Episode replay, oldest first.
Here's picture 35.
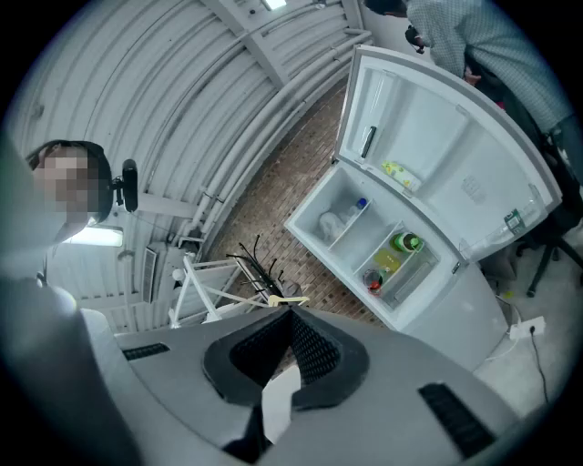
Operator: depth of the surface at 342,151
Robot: 0.58 metres
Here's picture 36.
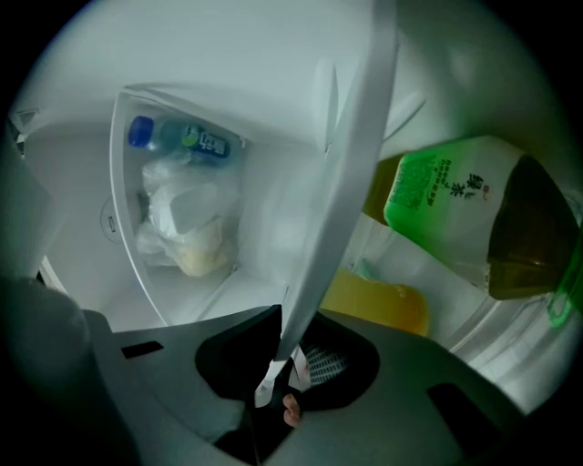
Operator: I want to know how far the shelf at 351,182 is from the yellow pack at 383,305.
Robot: 0.15 metres
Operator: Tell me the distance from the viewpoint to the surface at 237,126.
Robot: 0.20 metres
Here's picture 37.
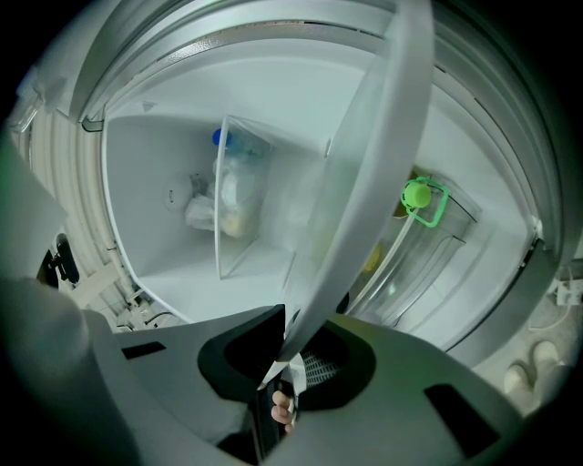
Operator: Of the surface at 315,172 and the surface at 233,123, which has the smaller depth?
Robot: The surface at 233,123
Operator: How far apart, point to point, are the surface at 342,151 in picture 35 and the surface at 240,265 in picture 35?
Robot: 1.43 metres
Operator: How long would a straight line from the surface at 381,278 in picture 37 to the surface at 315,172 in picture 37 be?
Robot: 0.39 metres
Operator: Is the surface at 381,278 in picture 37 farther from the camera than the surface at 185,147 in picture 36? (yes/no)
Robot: Yes
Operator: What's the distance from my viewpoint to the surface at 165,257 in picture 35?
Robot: 1.41 metres
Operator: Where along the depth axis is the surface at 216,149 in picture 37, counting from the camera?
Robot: 0.42 metres
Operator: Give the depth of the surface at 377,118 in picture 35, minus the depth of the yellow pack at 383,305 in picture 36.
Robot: 0.23 metres
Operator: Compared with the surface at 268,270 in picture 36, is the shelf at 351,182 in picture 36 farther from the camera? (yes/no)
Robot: No
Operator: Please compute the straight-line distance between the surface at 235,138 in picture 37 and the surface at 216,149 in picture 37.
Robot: 0.23 metres
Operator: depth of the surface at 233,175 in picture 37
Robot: 0.31 metres
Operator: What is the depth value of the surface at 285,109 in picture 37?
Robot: 0.15 metres
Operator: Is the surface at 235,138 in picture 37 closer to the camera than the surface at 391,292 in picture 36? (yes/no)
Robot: No
